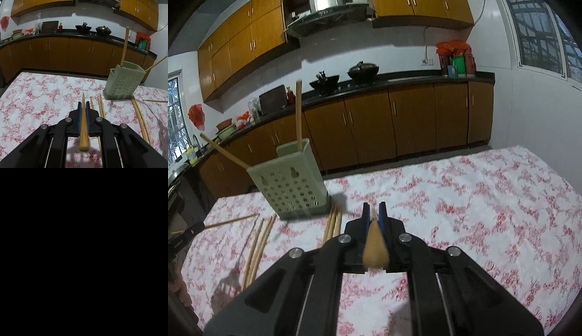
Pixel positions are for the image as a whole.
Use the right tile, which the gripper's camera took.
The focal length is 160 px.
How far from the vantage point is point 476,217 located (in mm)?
233

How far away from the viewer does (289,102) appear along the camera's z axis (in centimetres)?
164.0

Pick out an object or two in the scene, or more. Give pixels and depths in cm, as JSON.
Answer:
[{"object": "utensil holder", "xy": [289, 184], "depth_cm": 25.9}]

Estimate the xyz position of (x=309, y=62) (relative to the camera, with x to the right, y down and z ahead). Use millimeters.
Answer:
(-758, -1258, 1463)

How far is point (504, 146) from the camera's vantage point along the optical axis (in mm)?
1282

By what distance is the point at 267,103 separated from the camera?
159.9cm

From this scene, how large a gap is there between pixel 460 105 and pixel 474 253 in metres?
1.518

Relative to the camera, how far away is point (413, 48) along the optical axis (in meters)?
1.452

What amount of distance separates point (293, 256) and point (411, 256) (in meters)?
0.054

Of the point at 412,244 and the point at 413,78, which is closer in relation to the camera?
the point at 412,244

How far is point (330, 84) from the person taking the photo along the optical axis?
4.384 ft

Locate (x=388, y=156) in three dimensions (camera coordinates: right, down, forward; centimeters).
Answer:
(14.5, -12.0, 157.4)

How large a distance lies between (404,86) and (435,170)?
43.11 inches

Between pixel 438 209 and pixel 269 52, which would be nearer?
pixel 438 209

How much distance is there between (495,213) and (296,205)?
15.29 inches

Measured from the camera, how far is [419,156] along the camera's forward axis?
1617mm

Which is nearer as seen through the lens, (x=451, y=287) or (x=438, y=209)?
(x=451, y=287)

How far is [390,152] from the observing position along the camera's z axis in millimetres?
1550
